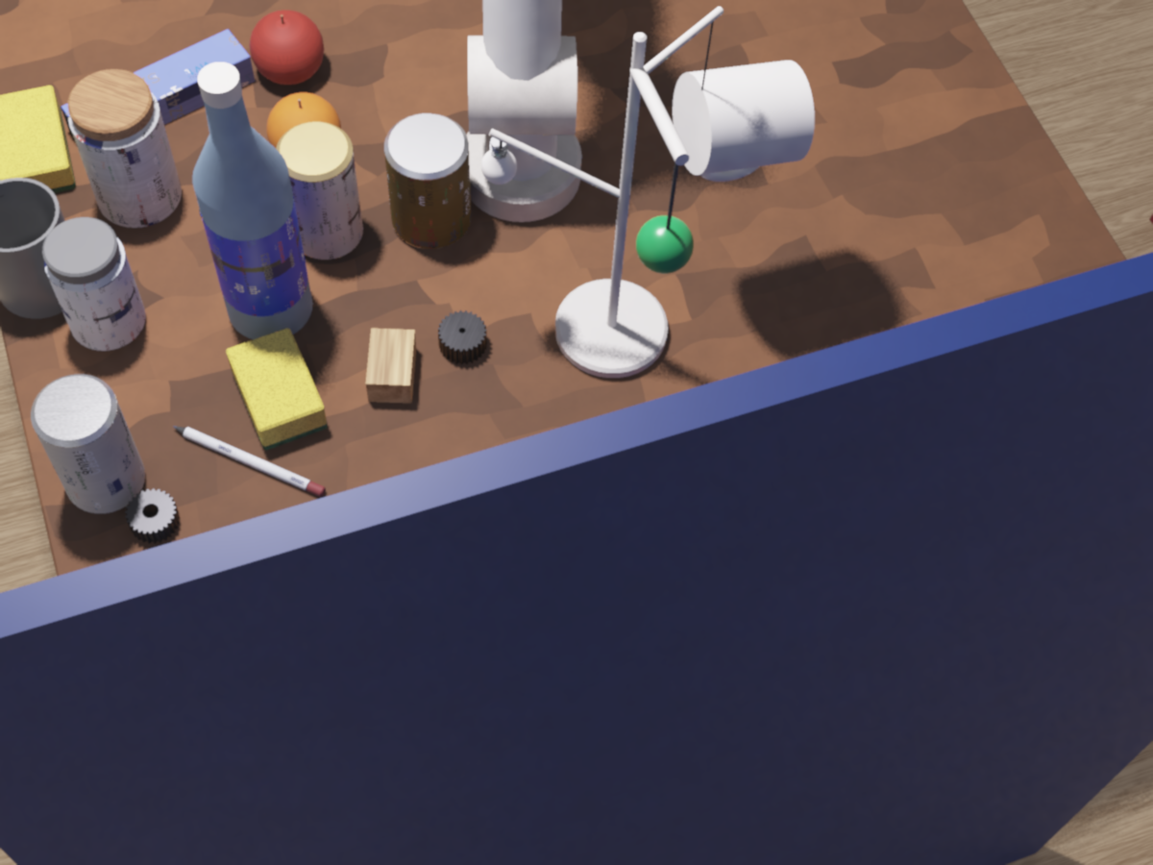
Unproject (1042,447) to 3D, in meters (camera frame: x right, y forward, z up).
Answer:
(0.258, 0.906, -0.008)

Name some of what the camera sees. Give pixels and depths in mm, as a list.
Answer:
- can (88, 443): 1263 mm

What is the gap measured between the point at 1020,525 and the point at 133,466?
71.8cm

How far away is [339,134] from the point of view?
55.74 inches

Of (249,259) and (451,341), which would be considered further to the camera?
(451,341)

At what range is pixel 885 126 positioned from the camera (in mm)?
1601

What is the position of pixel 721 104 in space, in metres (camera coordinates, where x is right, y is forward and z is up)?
(0.113, 1.280, 0.256)

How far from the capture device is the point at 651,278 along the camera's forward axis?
1502 millimetres

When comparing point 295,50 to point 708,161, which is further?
point 295,50

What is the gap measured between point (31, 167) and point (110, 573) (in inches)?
35.93

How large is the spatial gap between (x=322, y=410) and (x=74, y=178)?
0.366 metres

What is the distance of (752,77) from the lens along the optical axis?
4.255 feet

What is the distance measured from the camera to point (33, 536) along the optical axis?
7.675 feet

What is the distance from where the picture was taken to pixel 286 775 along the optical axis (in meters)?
0.928

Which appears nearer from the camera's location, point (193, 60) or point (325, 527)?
point (325, 527)

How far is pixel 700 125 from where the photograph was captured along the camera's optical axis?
129.7cm

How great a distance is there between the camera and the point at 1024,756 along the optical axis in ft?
5.269

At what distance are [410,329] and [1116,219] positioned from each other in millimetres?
1625
